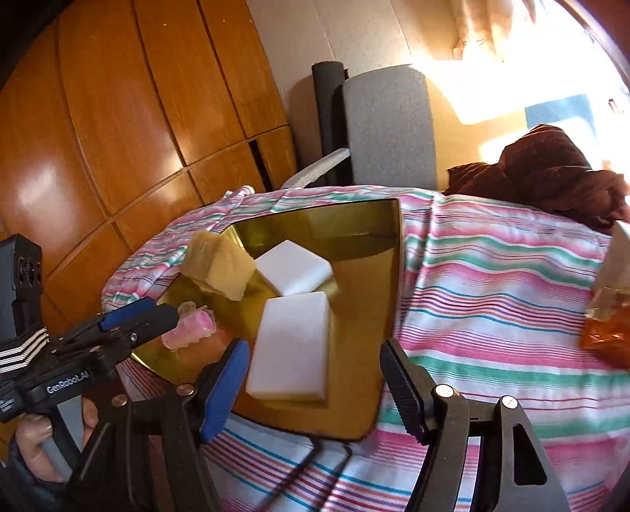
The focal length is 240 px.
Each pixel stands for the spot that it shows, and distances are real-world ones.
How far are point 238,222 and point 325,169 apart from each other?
0.559 metres

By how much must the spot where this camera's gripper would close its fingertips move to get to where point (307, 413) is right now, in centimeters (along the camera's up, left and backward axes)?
(-6.6, 0.6, -3.2)

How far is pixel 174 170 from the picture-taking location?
789mm

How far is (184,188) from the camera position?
84.7 cm

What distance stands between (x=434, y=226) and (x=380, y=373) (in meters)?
0.229

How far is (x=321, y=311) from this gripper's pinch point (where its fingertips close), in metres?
0.073

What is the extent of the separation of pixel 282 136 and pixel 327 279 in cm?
127.2

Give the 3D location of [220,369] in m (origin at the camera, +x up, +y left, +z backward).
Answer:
(-0.037, 0.037, -0.087)

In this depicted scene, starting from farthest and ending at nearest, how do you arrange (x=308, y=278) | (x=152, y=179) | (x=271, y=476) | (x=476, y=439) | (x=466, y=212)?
(x=152, y=179)
(x=466, y=212)
(x=308, y=278)
(x=271, y=476)
(x=476, y=439)

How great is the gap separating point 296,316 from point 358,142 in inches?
36.69

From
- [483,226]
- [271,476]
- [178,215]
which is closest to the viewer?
[271,476]

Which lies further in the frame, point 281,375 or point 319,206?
point 319,206

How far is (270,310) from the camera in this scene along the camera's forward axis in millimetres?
217

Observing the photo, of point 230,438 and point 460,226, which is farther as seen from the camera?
point 460,226

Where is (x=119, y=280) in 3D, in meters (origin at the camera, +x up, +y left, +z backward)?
(-0.010, 0.548, -0.519)

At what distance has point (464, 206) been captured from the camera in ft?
1.052

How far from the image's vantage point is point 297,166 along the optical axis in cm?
137.4

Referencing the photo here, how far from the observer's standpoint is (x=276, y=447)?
0.143 metres

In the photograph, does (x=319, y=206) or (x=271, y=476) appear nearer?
(x=271, y=476)

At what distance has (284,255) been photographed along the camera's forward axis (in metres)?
0.285

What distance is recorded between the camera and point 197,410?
2.67 inches

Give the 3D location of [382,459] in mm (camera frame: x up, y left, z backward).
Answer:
(-116, -44, -117)

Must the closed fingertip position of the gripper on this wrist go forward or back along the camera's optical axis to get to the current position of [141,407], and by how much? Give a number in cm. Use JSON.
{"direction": "back", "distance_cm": 6.7}

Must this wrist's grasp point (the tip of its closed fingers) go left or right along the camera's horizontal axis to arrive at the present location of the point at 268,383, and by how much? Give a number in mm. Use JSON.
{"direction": "left", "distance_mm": 34}

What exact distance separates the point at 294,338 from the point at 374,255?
0.488 ft

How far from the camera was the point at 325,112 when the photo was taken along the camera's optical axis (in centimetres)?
95.8

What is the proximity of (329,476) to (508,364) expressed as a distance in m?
0.155
